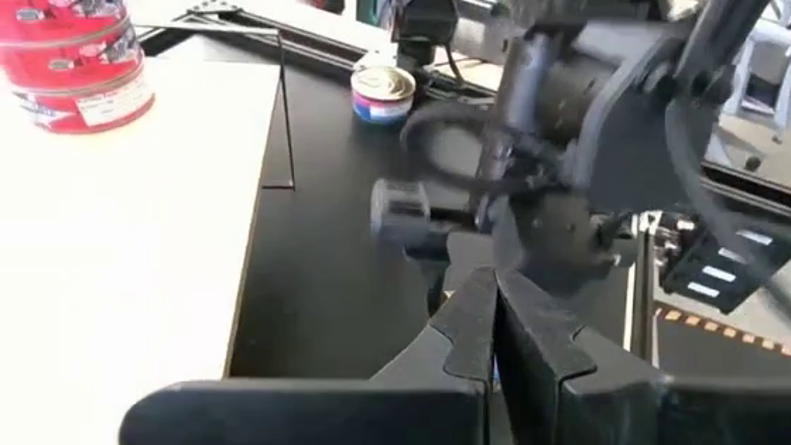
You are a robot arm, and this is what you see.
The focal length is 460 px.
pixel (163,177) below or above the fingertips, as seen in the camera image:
above
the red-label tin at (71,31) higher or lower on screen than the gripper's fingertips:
higher
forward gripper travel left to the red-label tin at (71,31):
19.9 centimeters
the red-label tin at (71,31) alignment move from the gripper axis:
24.5 centimeters to the left and 6.3 centimeters up
